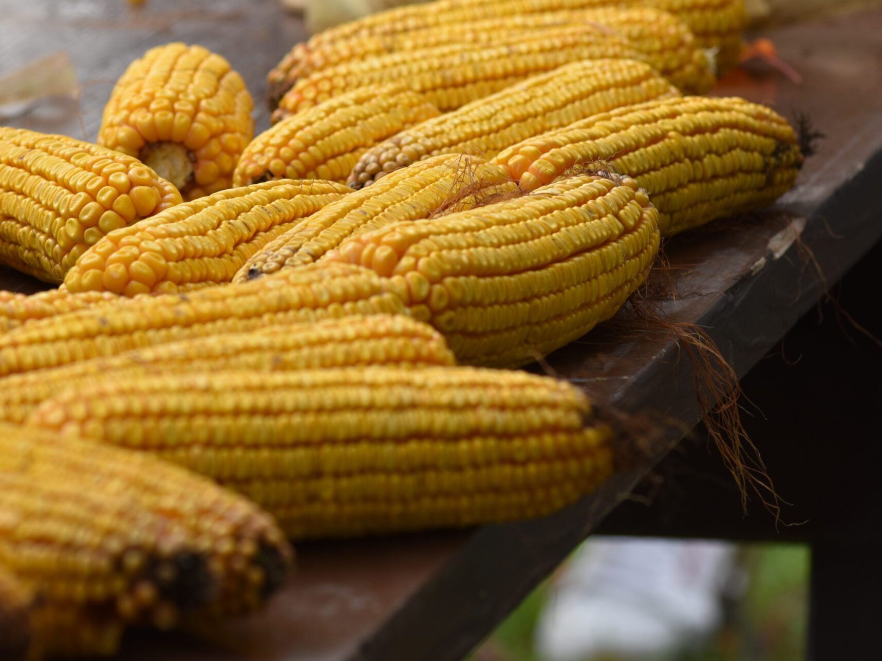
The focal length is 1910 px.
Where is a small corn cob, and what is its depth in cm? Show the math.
Pixel: (358, 441)
Opposite edges: (31, 421), (611, 460)
Size in pixels = sqrt((611 - 31)^2 + (460 - 421)^2) = 581 px
Real size: about 16.5 cm
Depth = focal length * real size / size in pixels = 1910 * 16.5 / 581 = 54.2 cm
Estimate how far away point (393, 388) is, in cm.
54.9
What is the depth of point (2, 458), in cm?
51.1
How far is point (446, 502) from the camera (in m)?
0.548
